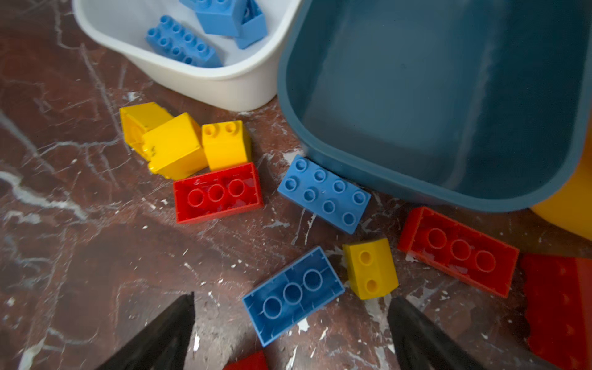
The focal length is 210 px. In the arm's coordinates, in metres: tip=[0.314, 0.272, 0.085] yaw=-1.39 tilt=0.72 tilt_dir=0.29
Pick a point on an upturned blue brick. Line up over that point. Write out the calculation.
Upturned blue brick: at (293, 296)
Where the gripper would land: (297, 283)
Gap right in the image ≈ -0.002 m
Gap up in the image ≈ -0.008 m
Image right, in the arm's axes = (cos(yaw), sin(yaw)) = (cos(-1.39), sin(-1.39)) = (0.180, -0.984)
Image up, in the arm's axes = (-sin(yaw), cos(yaw)) = (0.984, 0.180)
Move = gap right × image right + gap up × image up = -0.002 × (0.180, -0.984) + (-0.008) × (0.984, 0.180) = (-0.008, 0.001) m
Goal = tip + move = (0.314, 0.272) + (-0.008, 0.001) = (0.306, 0.273) m
Length of the move = √((-0.008)² + 0.001²) = 0.008 m
Lined up already (within 0.02 m)? 0.008 < 0.02, so yes
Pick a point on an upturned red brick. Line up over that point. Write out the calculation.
Upturned red brick: at (218, 191)
Where the gripper would land: (297, 283)
Gap right in the image ≈ -0.062 m
Gap up in the image ≈ 0.062 m
Image right, in the arm's axes = (cos(yaw), sin(yaw)) = (cos(-1.39), sin(-1.39)) = (0.180, -0.984)
Image up, in the arm's axes = (-sin(yaw), cos(yaw)) = (0.984, 0.180)
Move = gap right × image right + gap up × image up = -0.062 × (0.180, -0.984) + 0.062 × (0.984, 0.180) = (0.050, 0.072) m
Goal = tip + move = (0.314, 0.272) + (0.050, 0.072) = (0.364, 0.344) m
Length of the move = √(0.050² + 0.072²) = 0.088 m
Lined up already (within 0.02 m)? 0.088 ≥ 0.02, so no
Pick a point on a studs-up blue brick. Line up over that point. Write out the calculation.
Studs-up blue brick: at (322, 193)
Where the gripper would land: (297, 283)
Gap right in the image ≈ 0.020 m
Gap up in the image ≈ 0.059 m
Image right, in the arm's axes = (cos(yaw), sin(yaw)) = (cos(-1.39), sin(-1.39)) = (0.180, -0.984)
Image up, in the arm's axes = (-sin(yaw), cos(yaw)) = (0.984, 0.180)
Move = gap right × image right + gap up × image up = 0.020 × (0.180, -0.984) + 0.059 × (0.984, 0.180) = (0.062, -0.009) m
Goal = tip + move = (0.314, 0.272) + (0.062, -0.009) = (0.376, 0.263) m
Length of the move = √(0.062² + (-0.009)²) = 0.063 m
Lined up already (within 0.02 m)? 0.063 ≥ 0.02, so no
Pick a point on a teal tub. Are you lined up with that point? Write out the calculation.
Teal tub: at (384, 179)
Where the gripper would land: (297, 283)
Gap right in the image ≈ 0.050 m
Gap up in the image ≈ 0.056 m
Image right, in the arm's axes = (cos(yaw), sin(yaw)) = (cos(-1.39), sin(-1.39)) = (0.180, -0.984)
Image up, in the arm's axes = (-sin(yaw), cos(yaw)) = (0.984, 0.180)
Move = gap right × image right + gap up × image up = 0.050 × (0.180, -0.984) + 0.056 × (0.984, 0.180) = (0.064, -0.039) m
Goal = tip + move = (0.314, 0.272) + (0.064, -0.039) = (0.378, 0.233) m
Length of the move = √(0.064² + (-0.039)²) = 0.075 m
Lined up (within 0.02 m)? 0.075 ≥ 0.02, so no
